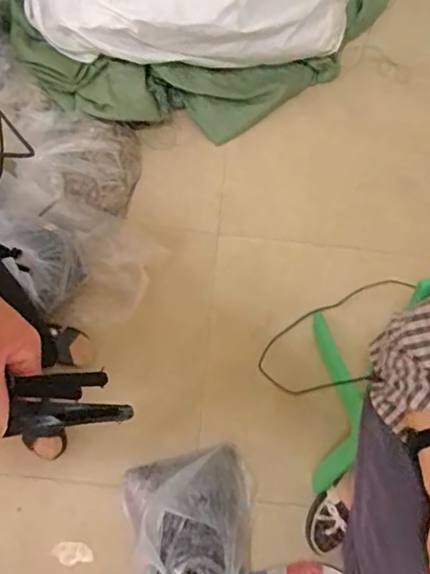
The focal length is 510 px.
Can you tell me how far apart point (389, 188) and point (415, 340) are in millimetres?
735

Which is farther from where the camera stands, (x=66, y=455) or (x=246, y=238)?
(x=246, y=238)

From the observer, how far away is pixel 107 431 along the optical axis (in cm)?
118.0

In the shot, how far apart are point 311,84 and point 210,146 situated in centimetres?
33.6

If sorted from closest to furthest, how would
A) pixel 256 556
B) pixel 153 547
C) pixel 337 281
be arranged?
1. pixel 153 547
2. pixel 256 556
3. pixel 337 281

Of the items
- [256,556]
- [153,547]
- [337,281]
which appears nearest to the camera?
[153,547]

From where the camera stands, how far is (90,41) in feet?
3.877

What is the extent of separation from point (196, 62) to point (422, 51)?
2.393 feet

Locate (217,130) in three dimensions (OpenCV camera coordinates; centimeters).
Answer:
(0.6, -41.8, 133.5)

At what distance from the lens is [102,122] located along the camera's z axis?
4.044 ft

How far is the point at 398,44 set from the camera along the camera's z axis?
152.6cm

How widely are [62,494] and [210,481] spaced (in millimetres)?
329

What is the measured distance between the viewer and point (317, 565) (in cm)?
113.0

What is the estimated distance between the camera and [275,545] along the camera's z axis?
115.9cm

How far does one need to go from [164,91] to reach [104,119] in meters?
0.178

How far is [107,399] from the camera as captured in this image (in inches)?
46.33

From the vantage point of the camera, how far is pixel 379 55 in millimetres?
1442

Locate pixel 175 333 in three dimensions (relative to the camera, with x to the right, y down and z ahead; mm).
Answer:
(-99, 108, 1264)

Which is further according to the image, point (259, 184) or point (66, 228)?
point (259, 184)

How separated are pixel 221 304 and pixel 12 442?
0.566 metres

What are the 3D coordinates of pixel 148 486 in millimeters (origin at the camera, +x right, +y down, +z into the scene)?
(-139, 400, 1077)

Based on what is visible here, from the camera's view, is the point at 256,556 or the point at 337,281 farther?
the point at 337,281

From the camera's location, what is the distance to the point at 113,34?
1.166 metres
